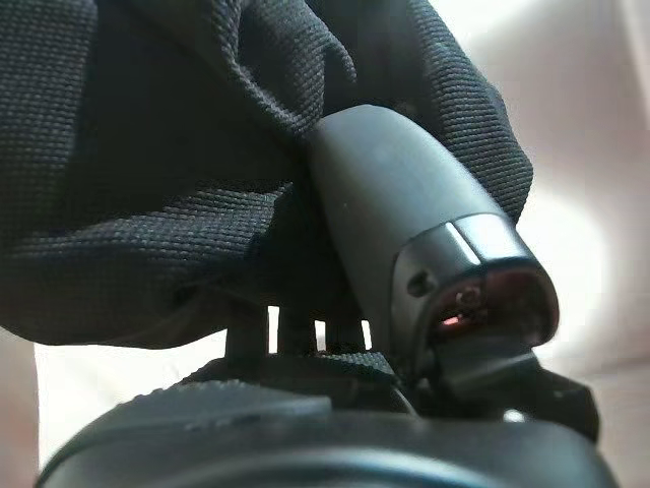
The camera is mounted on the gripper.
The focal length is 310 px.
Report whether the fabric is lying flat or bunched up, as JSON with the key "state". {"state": "bunched up"}
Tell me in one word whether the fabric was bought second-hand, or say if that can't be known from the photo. Unknown
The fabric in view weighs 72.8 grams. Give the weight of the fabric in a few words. 72.8 grams
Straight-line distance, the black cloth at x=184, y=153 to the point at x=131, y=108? 0.6 inches
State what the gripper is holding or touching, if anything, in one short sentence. The gripper is touching a dark woven cloth.
